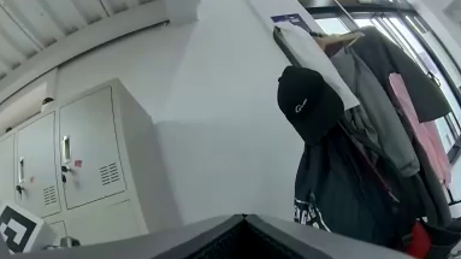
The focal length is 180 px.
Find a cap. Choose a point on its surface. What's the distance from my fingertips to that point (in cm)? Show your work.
Where the fingertips would meet: at (233, 214), depth ~ 10.7 cm
Cap: at (307, 101), depth ~ 50.2 cm
Forward = object depth - fingertip depth = 50.2 - 10.7 = 39.5 cm
Right of the fingertips ~ 18.5 cm
Down from the fingertips ~ -13.0 cm
Distance = sqrt(forward**2 + right**2 + down**2) = sqrt(39.5**2 + 18.5**2 + (-13.0)**2) = 45.5 cm
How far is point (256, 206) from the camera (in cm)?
95.7
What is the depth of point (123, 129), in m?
0.576
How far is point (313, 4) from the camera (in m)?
2.070
